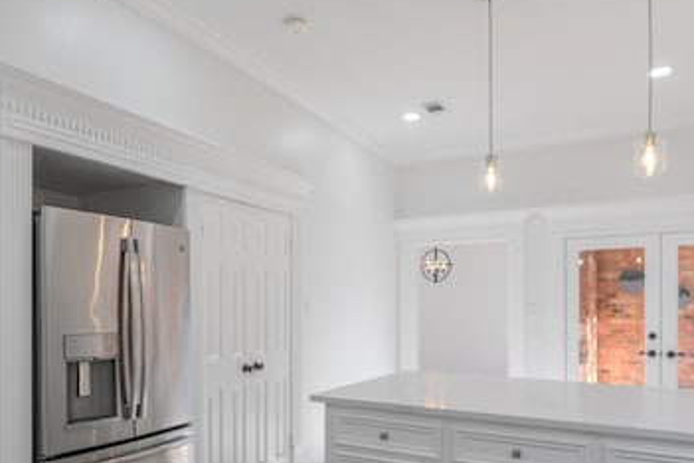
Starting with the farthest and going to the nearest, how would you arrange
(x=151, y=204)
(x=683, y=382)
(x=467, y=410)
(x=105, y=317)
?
(x=683, y=382), (x=151, y=204), (x=105, y=317), (x=467, y=410)

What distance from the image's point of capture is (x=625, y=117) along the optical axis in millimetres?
5255

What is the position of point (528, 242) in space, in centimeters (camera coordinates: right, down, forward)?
(175, 14, 573)

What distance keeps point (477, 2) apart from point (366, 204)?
260cm

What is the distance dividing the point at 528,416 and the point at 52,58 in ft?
8.16

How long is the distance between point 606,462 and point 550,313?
379cm

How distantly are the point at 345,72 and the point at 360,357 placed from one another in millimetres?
2580

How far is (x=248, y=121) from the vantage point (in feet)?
12.6

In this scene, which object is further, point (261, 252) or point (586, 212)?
point (586, 212)

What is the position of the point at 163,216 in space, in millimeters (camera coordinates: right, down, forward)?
(-1080, -78, 3249)

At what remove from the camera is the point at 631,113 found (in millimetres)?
5150

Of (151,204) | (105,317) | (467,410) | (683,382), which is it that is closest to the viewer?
(467,410)

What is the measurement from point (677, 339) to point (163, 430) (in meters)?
4.49

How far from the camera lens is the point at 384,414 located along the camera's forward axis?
91.3 inches

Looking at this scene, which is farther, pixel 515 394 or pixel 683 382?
pixel 683 382

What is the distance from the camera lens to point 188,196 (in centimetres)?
323

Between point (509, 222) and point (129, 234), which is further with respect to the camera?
point (509, 222)

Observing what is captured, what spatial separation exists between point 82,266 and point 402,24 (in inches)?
88.2

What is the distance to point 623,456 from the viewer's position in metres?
1.93

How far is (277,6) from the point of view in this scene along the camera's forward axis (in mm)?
3219

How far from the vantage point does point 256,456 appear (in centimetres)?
363

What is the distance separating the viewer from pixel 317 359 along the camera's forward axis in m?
4.51

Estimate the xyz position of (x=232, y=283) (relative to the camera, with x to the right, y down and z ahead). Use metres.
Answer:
(-0.74, 0.34, 3.53)
